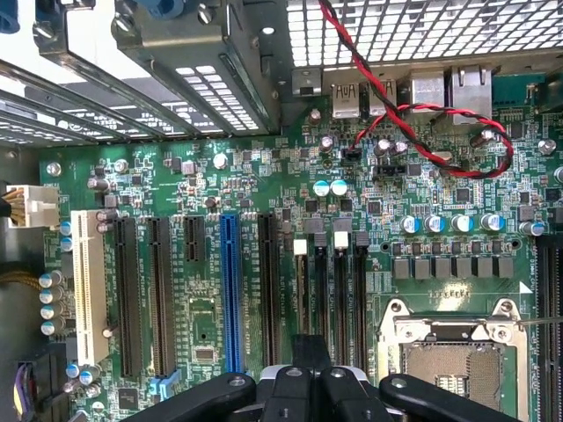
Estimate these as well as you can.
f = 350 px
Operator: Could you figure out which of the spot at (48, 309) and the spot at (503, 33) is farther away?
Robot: the spot at (48, 309)
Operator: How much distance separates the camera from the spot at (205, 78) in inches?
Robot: about 4.2 in
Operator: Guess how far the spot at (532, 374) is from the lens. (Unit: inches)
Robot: about 7.1 in
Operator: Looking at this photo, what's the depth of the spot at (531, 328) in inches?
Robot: about 7.1 in
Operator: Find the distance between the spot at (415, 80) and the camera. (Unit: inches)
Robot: about 6.1 in
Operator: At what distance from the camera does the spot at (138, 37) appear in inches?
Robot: about 3.3 in
